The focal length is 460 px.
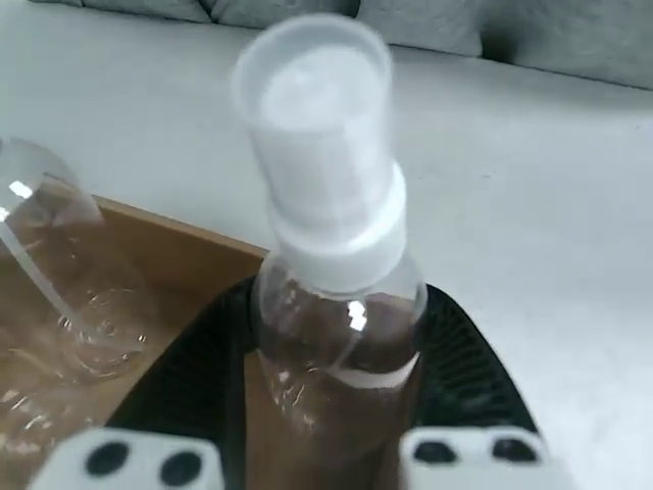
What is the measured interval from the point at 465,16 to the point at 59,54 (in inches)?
10.99

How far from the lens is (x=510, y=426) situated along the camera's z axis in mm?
84

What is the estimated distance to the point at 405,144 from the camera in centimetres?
27.8

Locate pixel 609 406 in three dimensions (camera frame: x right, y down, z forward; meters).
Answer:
(0.115, 0.068, 0.194)

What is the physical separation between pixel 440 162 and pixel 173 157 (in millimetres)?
158

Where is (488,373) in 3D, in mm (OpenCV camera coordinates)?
(33, 28, 100)

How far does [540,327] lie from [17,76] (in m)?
0.36

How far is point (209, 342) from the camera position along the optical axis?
0.360 ft

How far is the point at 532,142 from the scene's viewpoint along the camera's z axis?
279 mm

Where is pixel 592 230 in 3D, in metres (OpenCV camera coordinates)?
(0.136, -0.008, 0.244)

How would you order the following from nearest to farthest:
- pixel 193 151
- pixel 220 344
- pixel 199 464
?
pixel 199 464 → pixel 220 344 → pixel 193 151

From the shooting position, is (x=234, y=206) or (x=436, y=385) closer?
(x=436, y=385)

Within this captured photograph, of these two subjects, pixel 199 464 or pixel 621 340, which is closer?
pixel 199 464

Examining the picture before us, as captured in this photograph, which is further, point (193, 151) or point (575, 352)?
point (193, 151)

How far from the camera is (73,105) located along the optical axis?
296 mm

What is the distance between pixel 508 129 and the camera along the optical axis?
0.28 meters

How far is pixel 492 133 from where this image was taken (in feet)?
0.93

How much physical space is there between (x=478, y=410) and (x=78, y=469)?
6.9 centimetres

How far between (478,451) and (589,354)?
0.16 meters

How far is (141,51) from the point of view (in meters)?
0.33

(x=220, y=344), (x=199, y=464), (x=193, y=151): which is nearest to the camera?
(x=199, y=464)

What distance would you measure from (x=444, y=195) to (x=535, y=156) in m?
0.06

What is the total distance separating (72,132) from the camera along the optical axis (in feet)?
0.93
